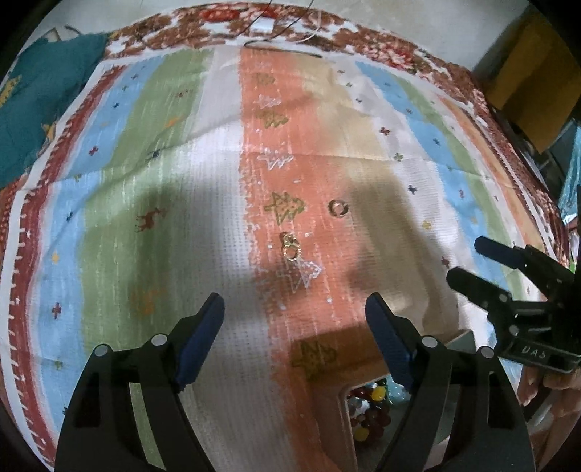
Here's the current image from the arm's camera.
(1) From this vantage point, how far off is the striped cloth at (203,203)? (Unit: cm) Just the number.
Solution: 21
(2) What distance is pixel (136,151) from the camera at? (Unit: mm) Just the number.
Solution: 215
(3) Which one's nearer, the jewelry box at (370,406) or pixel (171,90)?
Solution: jewelry box at (370,406)
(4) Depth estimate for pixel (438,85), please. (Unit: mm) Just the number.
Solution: 601
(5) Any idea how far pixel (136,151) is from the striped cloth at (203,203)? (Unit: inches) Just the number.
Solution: 5
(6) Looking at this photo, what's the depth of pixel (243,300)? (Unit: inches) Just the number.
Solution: 7
